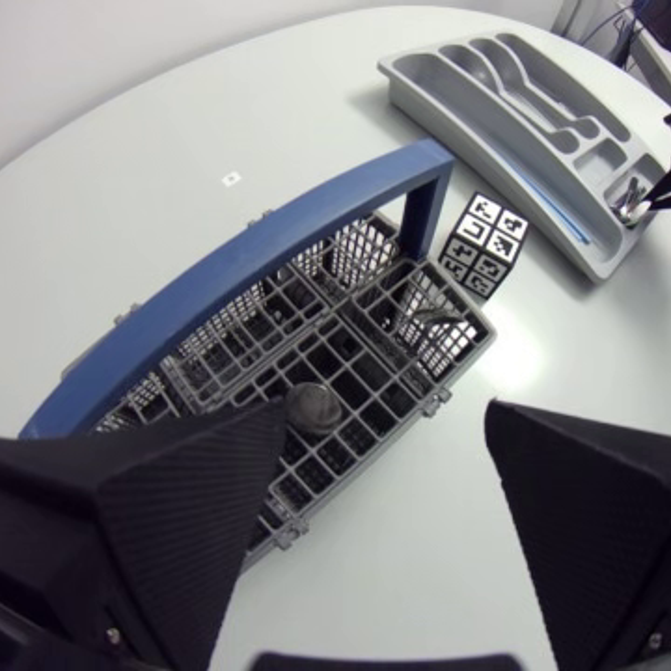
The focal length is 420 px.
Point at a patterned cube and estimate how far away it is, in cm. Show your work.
Pixel: (483, 245)
Edge pixels: (453, 229), (513, 263)
Size in the image = √((513 - 453)² + (263 - 229)²) = 69 px
True size ≈ 5.7 cm
Distance = focal length × true size / size in the image = 420 × 5.7 / 69 = 34.7 cm
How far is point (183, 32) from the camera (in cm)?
46.3
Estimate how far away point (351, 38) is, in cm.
56.5
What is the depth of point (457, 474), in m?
0.32
